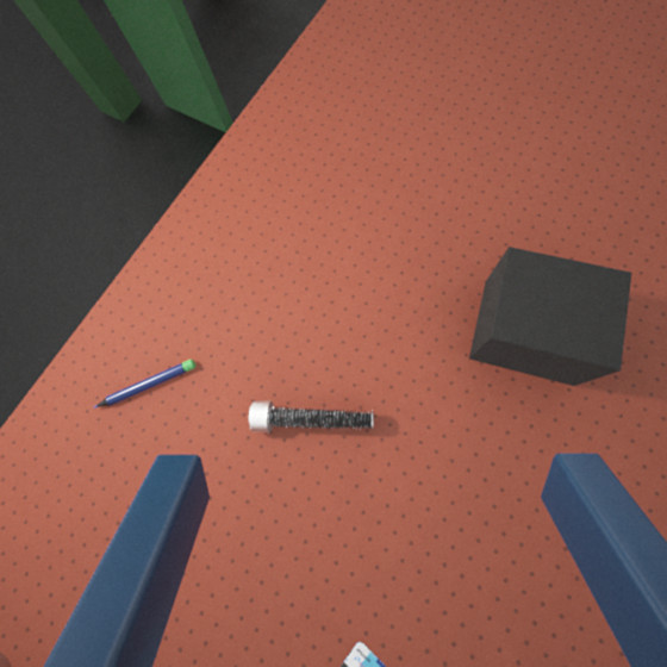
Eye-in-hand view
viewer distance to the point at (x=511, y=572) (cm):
28.8
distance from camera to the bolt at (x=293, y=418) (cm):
31.4
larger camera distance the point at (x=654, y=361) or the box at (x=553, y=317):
point at (x=654, y=361)
